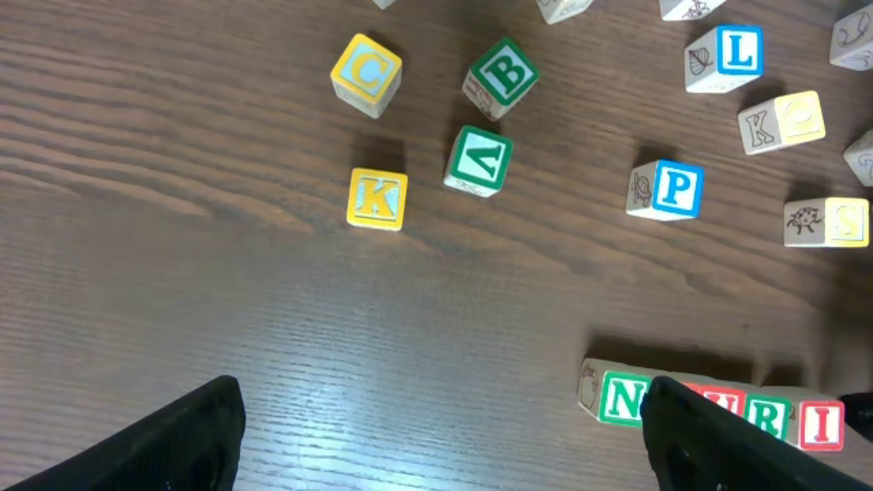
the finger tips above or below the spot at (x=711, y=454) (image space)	above
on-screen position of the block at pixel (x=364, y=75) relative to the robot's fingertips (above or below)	above
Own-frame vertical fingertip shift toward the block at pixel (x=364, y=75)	up
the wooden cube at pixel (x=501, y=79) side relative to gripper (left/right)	right
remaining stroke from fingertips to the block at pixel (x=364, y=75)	0.186 meters
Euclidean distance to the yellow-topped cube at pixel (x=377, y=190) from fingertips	0.161 meters
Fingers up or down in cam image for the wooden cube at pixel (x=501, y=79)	up
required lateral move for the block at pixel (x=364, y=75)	left
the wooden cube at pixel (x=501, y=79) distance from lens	0.249 meters
